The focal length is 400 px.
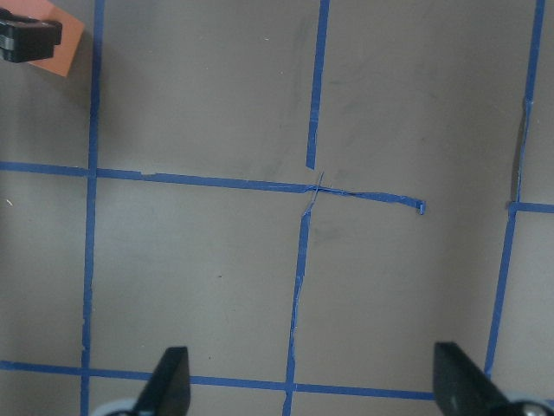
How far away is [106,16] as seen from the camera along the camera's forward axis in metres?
0.432

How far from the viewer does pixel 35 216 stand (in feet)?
1.495

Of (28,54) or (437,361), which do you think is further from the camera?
(28,54)

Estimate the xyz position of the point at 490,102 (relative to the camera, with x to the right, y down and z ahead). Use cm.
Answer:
(23.6, -11.9, 44.6)

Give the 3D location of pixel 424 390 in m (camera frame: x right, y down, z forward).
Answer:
(0.177, 0.219, 0.484)

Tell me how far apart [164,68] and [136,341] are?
315 millimetres

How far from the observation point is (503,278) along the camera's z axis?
0.470m

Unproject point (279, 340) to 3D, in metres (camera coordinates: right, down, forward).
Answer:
(0.001, 0.154, 0.475)

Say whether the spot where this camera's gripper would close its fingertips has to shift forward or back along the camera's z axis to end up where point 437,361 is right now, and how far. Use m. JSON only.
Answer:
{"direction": "back", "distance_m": 0.019}

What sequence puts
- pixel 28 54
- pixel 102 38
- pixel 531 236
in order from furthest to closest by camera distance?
pixel 531 236 → pixel 102 38 → pixel 28 54

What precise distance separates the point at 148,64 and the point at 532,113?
429 mm

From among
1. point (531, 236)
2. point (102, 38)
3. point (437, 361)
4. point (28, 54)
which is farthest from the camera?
point (531, 236)

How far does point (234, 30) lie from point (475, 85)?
27.2 cm

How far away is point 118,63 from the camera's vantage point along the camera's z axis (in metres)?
0.437

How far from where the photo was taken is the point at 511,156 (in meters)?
0.453

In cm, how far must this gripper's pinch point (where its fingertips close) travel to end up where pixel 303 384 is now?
35.6

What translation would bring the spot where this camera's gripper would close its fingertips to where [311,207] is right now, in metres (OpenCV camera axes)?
(0.025, -0.060, 0.297)

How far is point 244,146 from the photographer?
44.9cm

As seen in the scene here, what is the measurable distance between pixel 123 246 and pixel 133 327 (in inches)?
3.80

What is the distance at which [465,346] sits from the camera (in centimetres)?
47.9

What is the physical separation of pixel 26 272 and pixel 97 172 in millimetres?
145

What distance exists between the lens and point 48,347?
47.4 centimetres

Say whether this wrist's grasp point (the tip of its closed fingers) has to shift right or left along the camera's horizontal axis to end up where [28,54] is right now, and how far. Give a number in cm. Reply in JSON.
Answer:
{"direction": "left", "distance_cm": 21.3}

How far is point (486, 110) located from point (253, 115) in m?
0.260

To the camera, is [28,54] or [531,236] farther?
[531,236]

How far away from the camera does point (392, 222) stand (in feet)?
1.511

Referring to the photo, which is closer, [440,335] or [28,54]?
[28,54]
